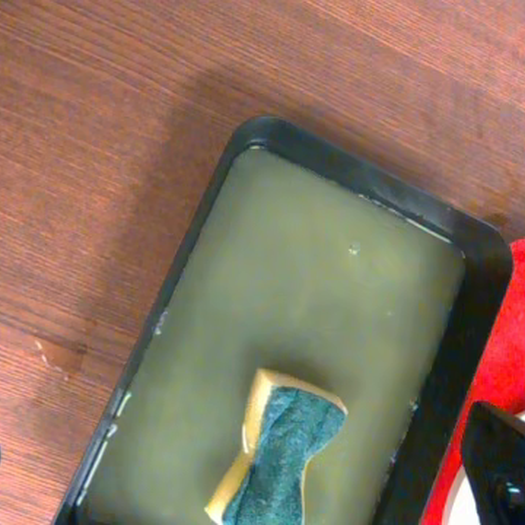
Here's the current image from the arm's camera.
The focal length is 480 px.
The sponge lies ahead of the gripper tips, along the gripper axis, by 134 millimeters.
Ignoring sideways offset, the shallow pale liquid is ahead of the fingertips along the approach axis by 195 millimeters.
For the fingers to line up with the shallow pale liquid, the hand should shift 52 millimeters right.
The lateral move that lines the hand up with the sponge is 35 millimeters right.
